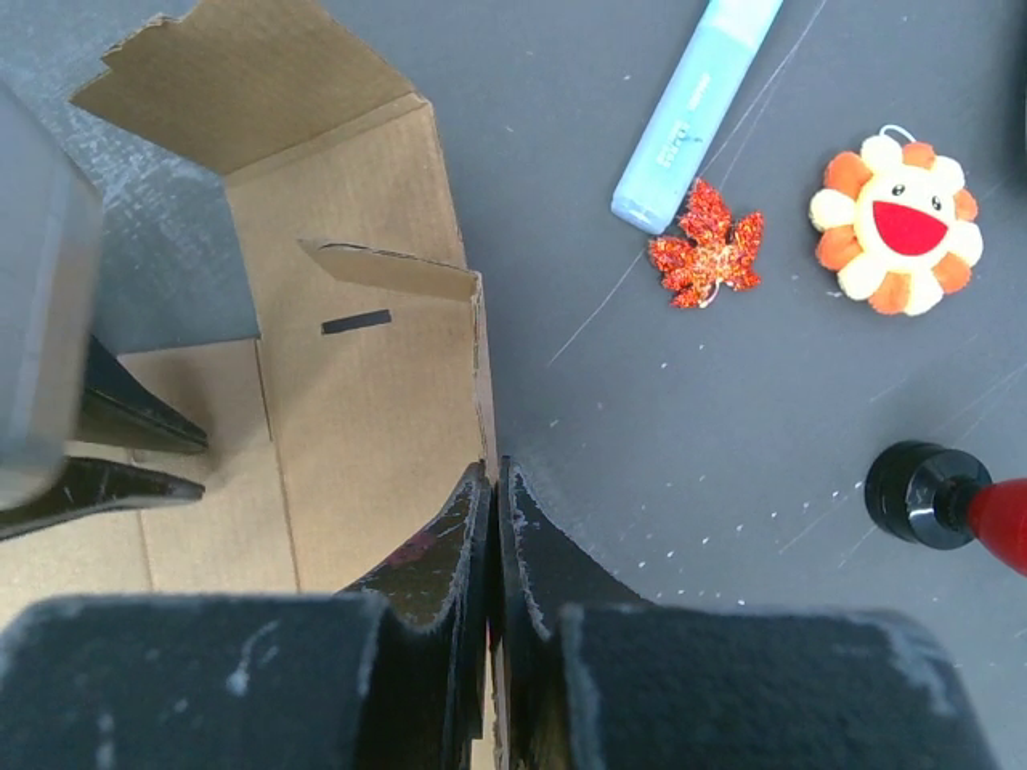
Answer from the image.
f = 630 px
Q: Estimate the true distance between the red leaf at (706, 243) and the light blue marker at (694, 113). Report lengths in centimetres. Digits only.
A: 4.6
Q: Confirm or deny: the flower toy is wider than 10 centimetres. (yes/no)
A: No
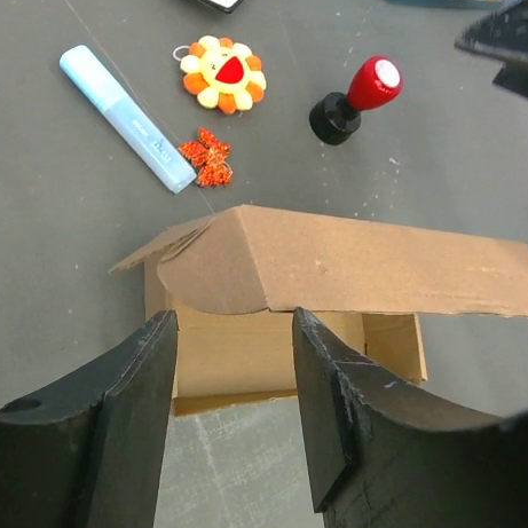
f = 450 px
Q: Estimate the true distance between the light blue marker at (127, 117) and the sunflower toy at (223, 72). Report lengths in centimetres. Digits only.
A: 9.0
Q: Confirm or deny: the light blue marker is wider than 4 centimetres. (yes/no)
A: No
